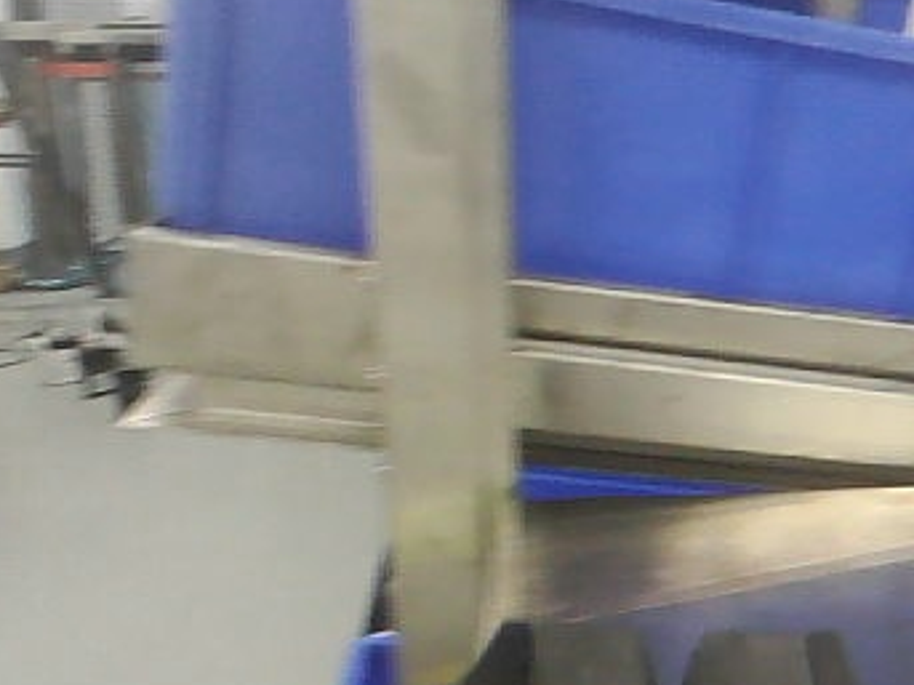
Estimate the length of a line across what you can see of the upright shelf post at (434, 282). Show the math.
Physical span ≈ 6.2 cm
Endpoints: (377, 283), (510, 282)
Span in pixels = √((510 − 377)² + (283 − 282)²) = 133 px
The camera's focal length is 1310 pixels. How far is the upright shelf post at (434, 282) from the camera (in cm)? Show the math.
Depth = focal length × physical span ÷ span in pixels = 1310 × 6.2 ÷ 133 = 61.1 cm
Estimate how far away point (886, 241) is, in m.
0.718
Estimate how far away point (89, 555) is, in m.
2.193
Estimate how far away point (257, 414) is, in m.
0.688
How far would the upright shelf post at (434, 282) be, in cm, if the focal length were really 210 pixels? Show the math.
Depth = focal length × physical span ÷ span in pixels = 210 × 6.2 ÷ 133 = 9.8 cm
